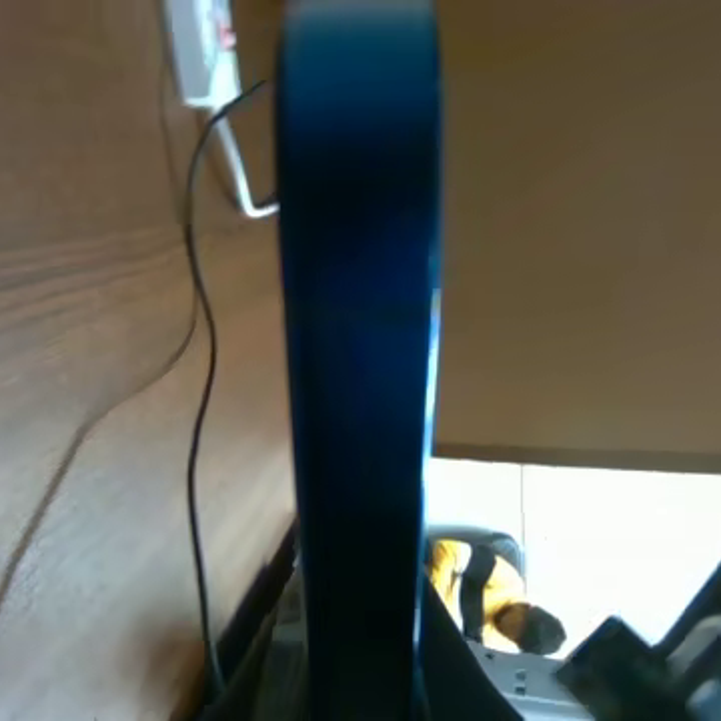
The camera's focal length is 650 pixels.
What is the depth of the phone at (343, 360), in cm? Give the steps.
Real size ≈ 1.1 cm
Edge pixels: (289, 360), (429, 360)
Size in the image = 429 - 289 = 140 px
Distance = focal length × real size / size in the image = 650 × 1.1 / 140 = 5.1 cm
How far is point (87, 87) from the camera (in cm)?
37.4
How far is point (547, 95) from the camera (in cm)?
83.1
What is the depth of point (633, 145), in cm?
82.1
